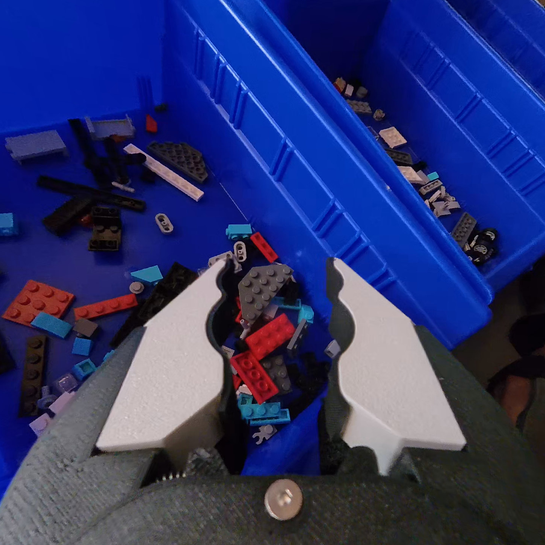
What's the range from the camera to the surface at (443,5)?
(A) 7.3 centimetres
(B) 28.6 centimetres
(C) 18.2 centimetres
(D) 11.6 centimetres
B
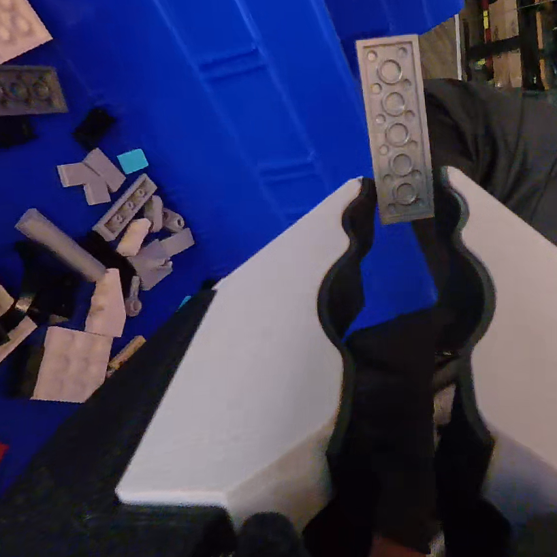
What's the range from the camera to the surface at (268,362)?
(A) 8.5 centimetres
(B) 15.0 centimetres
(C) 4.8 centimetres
A
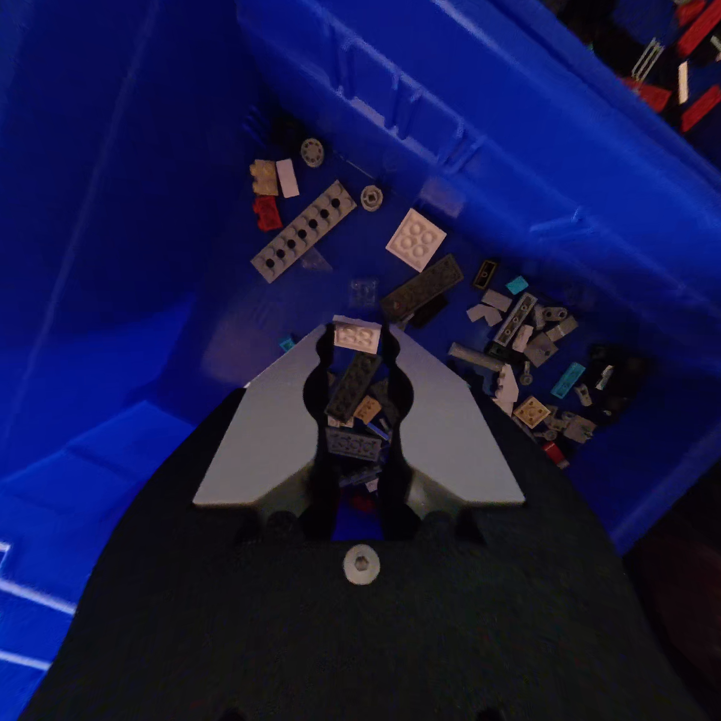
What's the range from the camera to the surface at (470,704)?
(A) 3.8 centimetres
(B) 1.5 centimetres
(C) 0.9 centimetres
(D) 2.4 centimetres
A
